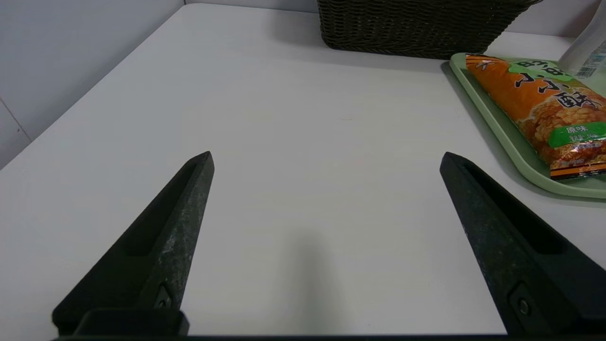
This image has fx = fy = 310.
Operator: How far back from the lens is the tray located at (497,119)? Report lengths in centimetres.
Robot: 33.2 centimetres
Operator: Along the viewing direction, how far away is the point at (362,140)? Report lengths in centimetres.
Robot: 29.4 centimetres
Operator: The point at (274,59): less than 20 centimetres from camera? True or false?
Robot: False
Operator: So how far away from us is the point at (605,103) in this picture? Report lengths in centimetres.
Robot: 27.4 centimetres
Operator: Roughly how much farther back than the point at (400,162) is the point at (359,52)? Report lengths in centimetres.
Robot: 16.5 centimetres
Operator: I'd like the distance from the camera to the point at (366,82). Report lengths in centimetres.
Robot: 37.7 centimetres
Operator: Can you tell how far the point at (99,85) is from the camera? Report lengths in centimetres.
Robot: 33.4 centimetres
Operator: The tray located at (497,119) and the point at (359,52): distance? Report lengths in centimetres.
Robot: 20.3 centimetres
